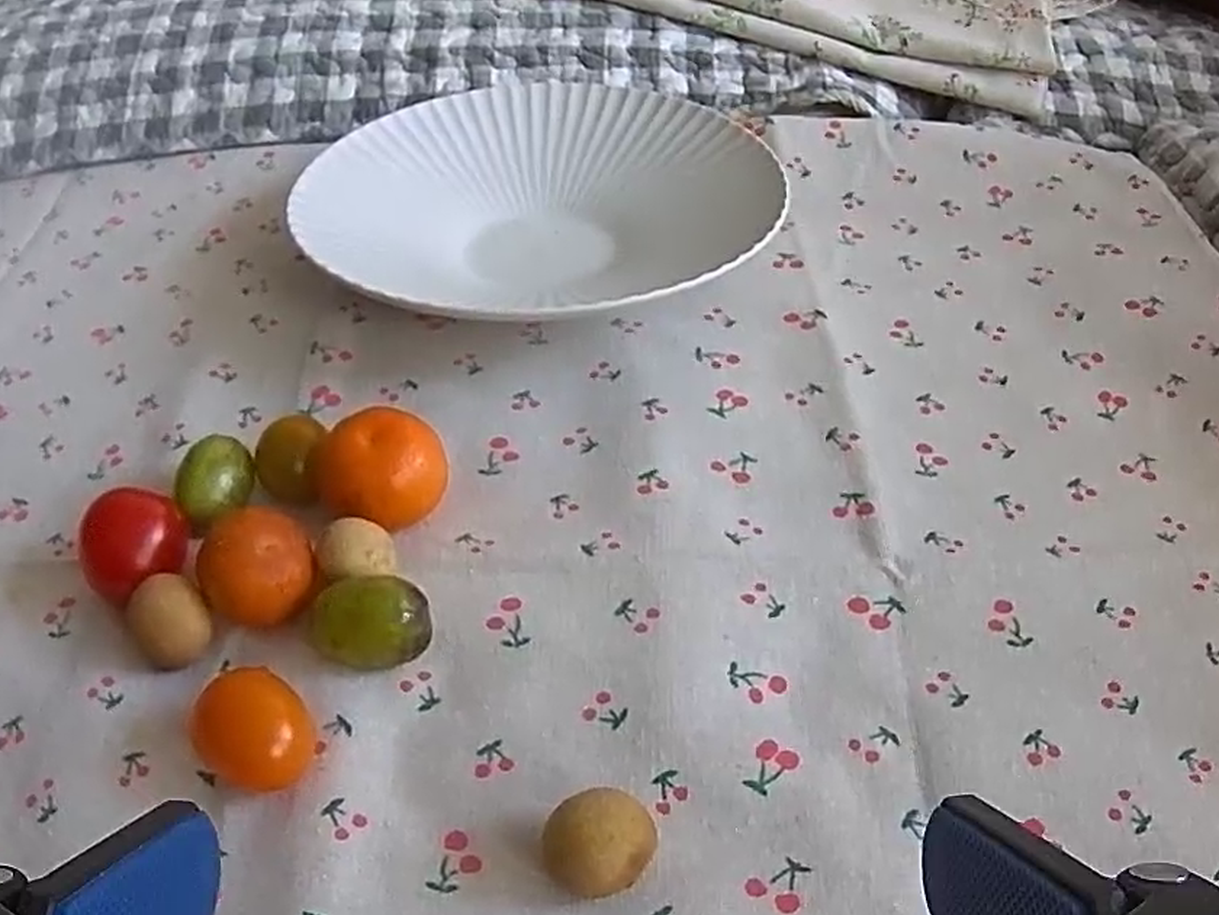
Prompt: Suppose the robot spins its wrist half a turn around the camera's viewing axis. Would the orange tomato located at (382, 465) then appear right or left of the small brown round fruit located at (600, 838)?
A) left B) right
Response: B

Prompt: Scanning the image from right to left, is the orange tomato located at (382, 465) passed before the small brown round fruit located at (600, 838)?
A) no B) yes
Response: A

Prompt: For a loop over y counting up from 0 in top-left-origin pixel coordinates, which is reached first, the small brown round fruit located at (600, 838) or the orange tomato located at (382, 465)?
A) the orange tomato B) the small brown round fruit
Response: A

